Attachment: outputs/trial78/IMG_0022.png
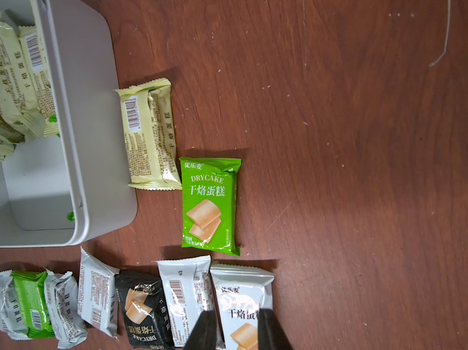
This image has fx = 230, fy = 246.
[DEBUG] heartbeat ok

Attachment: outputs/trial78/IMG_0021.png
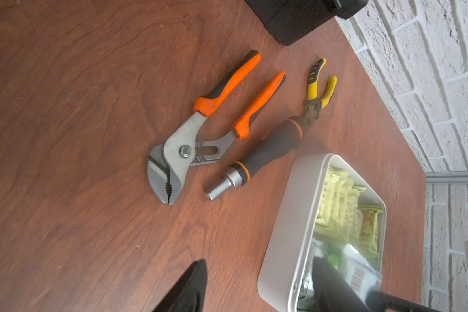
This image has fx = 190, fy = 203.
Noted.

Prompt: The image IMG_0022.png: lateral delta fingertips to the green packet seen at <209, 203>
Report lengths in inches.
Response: Left: 1.0 inches

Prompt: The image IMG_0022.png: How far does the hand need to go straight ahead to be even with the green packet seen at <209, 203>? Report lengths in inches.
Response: ~3.6 inches

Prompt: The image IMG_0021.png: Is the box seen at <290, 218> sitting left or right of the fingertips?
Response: Right

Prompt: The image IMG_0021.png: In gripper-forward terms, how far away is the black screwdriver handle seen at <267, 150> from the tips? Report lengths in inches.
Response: ~5.3 inches

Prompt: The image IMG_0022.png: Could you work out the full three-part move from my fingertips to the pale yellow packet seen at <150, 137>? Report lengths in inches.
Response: Left: 2.9 inches, up: 1.8 inches and forward: 4.6 inches

